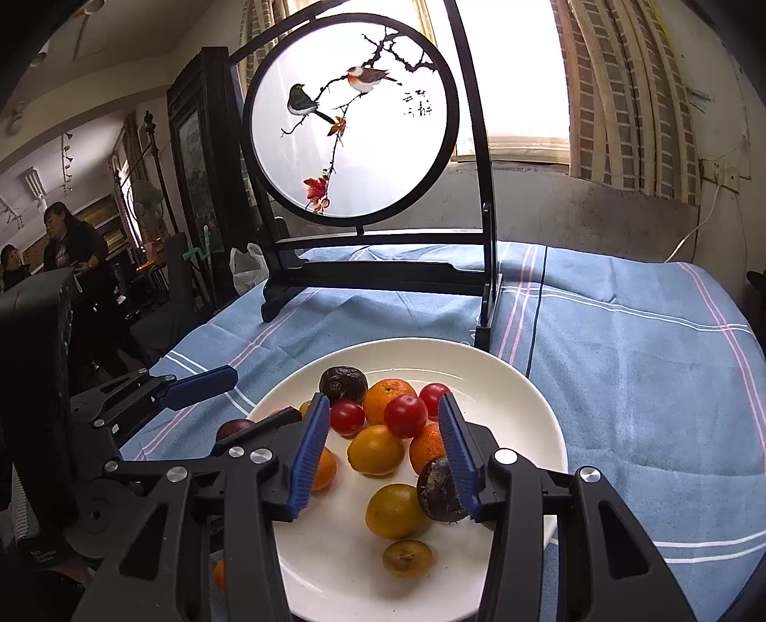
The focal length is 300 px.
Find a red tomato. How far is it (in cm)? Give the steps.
Pixel: (406, 415)
Edge pixels: (394, 435), (416, 396)
Size in pixels = √((416 − 394)² + (435 − 396)²) = 45 px
Real size ≈ 3.0 cm
Distance = focal length × real size ÷ size in pixels = 300 × 3.0 ÷ 45 = 20.0 cm
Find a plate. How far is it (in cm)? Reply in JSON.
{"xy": [522, 407], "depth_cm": 20.6}
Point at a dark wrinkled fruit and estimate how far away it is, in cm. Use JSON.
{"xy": [438, 488], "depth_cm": 14.1}
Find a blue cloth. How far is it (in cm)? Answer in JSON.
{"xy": [623, 383], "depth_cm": 21.7}
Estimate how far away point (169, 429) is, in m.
0.27
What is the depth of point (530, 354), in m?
0.29
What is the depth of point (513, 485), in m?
0.06
